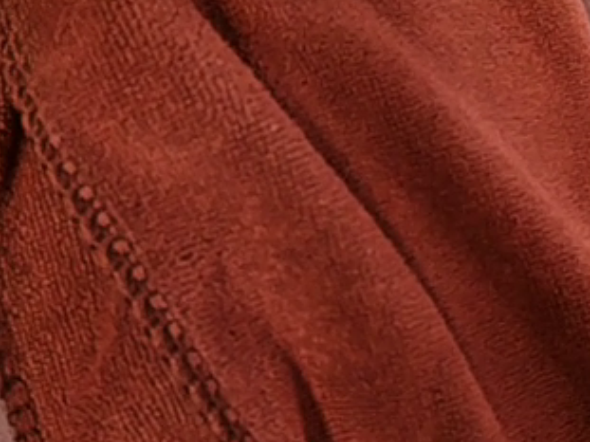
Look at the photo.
nearer the camera, the spot at <399, 0> or the spot at <274, 410> - The spot at <274, 410>.
distance from camera to the spot at <253, 321> - 10.5 cm.
estimated depth of the spot at <169, 143> - 10.5 cm.
the spot at <21, 321> distance from viewpoint - 10.2 cm.
the spot at <583, 431> camera distance - 11.6 cm.
d(the spot at <274, 410>, the spot at <399, 0>) - 8.4 cm.
